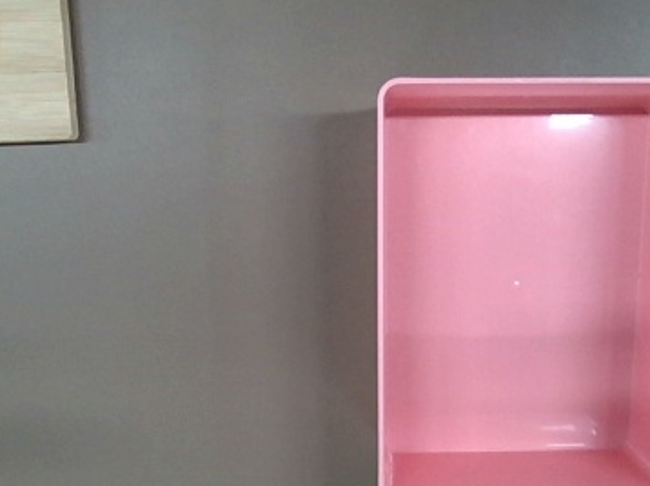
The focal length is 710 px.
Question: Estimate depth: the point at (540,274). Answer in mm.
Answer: 595 millimetres

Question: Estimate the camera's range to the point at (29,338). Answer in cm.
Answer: 61.4 centimetres

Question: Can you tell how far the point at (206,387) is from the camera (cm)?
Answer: 61.4 centimetres

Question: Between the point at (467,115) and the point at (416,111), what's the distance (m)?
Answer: 0.042 metres

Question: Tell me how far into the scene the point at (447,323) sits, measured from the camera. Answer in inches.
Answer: 23.7 inches

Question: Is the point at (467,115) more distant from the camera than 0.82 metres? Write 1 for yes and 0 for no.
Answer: 0

